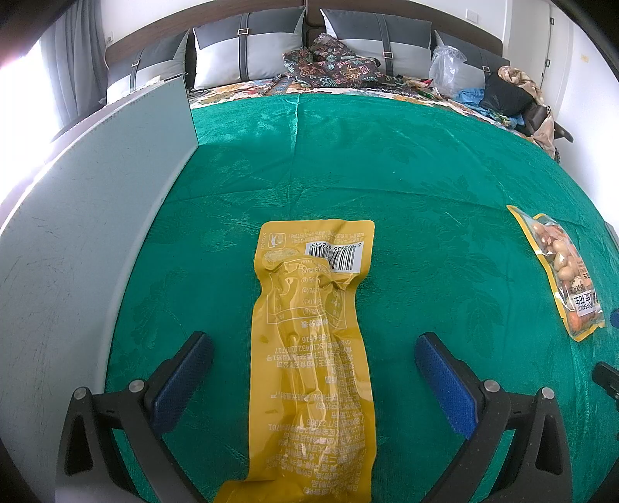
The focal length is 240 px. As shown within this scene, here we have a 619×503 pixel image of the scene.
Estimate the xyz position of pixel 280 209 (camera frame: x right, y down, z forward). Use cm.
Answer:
(-2.3, -4.1, 16.8)

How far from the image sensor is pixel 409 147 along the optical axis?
0.235m

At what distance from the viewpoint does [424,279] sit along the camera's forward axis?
0.133m

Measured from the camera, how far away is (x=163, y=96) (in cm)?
14.3

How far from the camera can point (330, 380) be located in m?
0.079

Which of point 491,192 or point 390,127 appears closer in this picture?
point 491,192

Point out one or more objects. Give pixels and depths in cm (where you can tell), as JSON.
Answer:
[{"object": "grey upright panel", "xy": [89, 217]}, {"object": "black bag", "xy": [503, 97]}, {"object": "green cloth", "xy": [387, 174], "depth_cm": 19.7}, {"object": "peanut bag", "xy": [561, 271]}, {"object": "long yellow snack packet", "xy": [315, 348], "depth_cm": 8.8}, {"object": "plastic bag", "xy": [447, 66]}]

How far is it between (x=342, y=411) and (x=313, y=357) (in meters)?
0.024

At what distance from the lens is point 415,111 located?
33.8 cm

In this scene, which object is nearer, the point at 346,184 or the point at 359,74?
the point at 346,184

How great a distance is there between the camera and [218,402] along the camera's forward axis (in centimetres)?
9.3

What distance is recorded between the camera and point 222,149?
0.233 metres

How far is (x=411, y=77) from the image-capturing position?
2.604ft

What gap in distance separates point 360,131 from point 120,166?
0.841 feet

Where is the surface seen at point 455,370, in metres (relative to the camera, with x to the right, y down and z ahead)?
(0.053, 0.039, 0.072)

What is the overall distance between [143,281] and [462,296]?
0.206 meters

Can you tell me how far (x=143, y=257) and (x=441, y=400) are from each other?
0.198 meters

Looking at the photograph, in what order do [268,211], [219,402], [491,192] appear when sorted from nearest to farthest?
[219,402], [268,211], [491,192]
